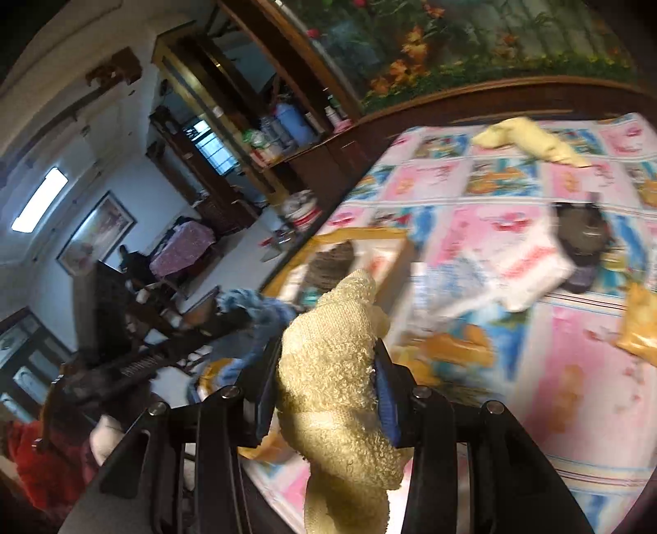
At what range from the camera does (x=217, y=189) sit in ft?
11.05

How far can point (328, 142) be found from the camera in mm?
1406

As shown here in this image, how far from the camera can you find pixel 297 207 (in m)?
2.01

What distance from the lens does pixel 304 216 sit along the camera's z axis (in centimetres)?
201.8

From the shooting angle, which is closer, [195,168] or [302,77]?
[302,77]

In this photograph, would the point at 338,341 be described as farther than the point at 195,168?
No

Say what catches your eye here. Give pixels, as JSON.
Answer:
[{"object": "tabletop", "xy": [575, 390]}, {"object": "dark jar", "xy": [583, 242]}]

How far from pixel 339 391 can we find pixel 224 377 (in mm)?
263

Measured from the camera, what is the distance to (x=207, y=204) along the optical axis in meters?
3.82

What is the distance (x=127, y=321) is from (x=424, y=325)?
292 mm

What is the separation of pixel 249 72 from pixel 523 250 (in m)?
3.58

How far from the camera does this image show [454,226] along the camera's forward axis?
11.67 inches

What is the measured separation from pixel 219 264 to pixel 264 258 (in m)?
1.27

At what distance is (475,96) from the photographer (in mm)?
782

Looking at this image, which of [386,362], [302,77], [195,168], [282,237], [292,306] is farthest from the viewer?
[195,168]

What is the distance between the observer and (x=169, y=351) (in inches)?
5.51

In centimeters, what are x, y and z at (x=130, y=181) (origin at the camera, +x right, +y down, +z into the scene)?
(-383.0, -190.2, 360.5)

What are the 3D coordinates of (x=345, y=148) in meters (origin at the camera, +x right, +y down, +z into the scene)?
(0.124, -0.811, 1.431)
